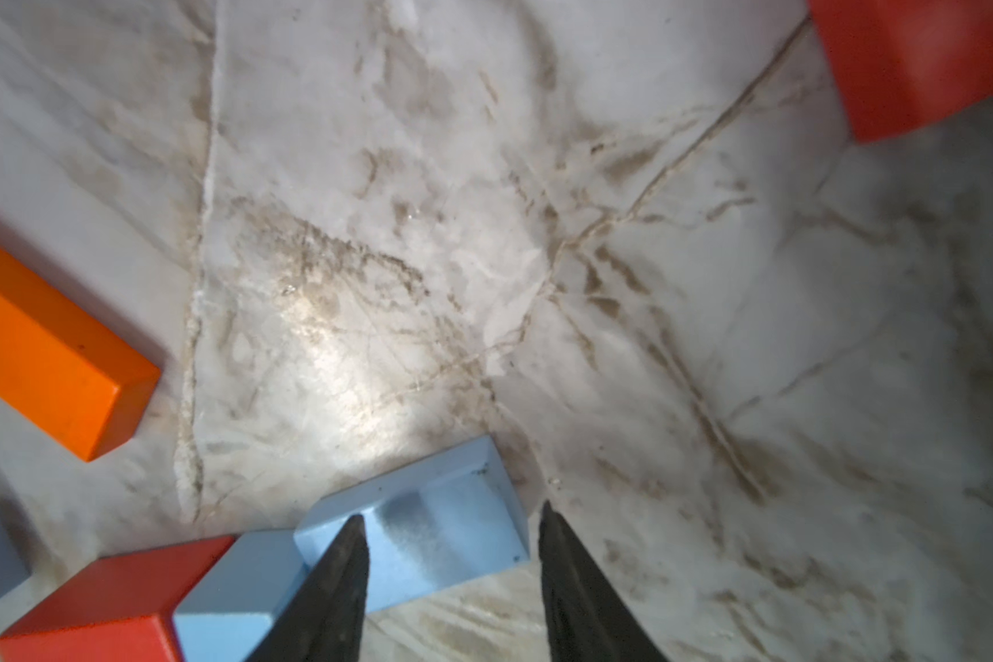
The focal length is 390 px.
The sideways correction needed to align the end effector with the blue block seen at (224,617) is 5.9 cm left.
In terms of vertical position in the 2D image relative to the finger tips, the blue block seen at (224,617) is further down.
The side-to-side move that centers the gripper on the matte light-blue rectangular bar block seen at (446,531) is 0.3 cm left.
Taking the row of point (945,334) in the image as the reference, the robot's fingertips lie below it.
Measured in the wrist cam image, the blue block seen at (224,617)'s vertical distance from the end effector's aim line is 2.0 cm down.
